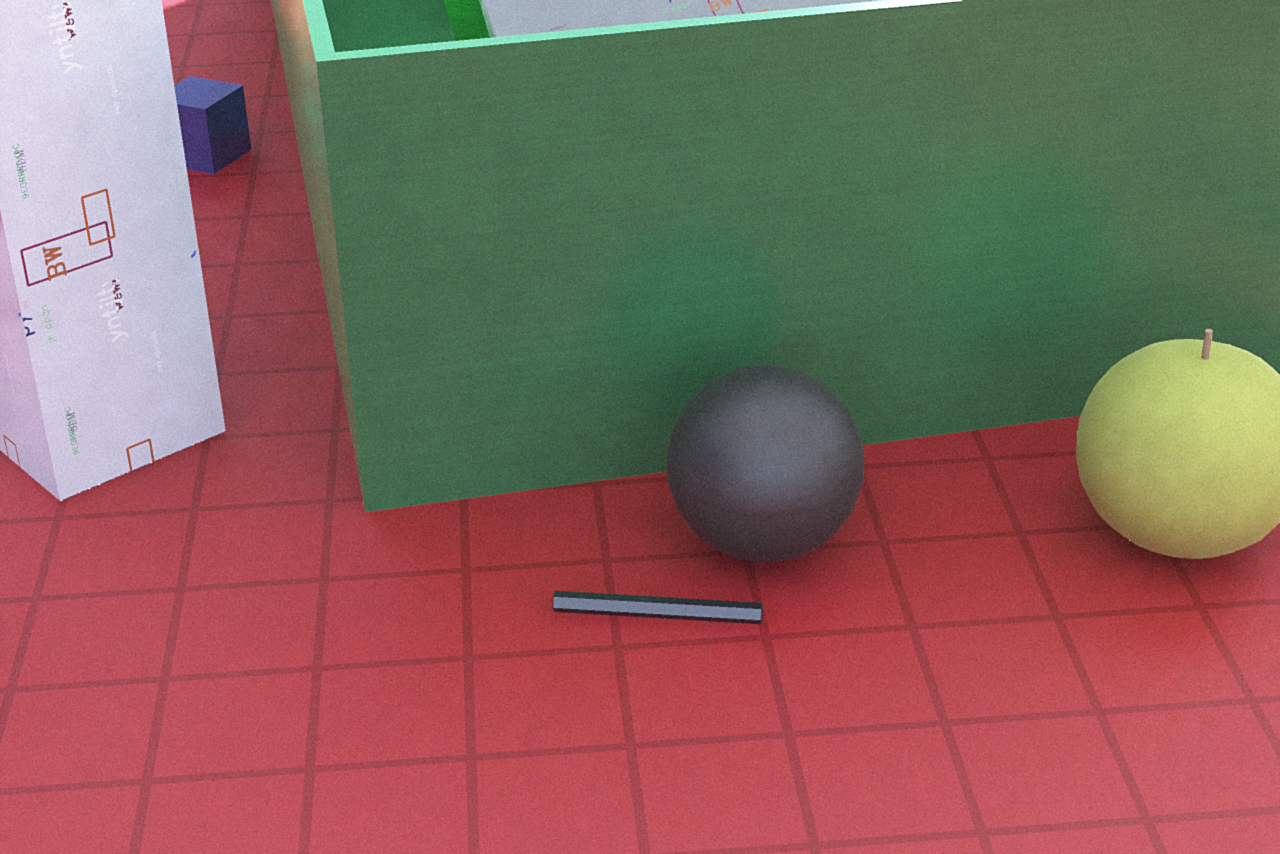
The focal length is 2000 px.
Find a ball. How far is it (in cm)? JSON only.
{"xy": [765, 463], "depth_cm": 64.1}
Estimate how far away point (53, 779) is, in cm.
59.6
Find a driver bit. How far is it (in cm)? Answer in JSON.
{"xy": [658, 607], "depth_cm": 65.4}
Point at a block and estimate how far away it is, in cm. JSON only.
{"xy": [212, 123], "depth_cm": 95.1}
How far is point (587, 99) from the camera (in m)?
0.65
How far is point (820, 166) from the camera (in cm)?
68.1
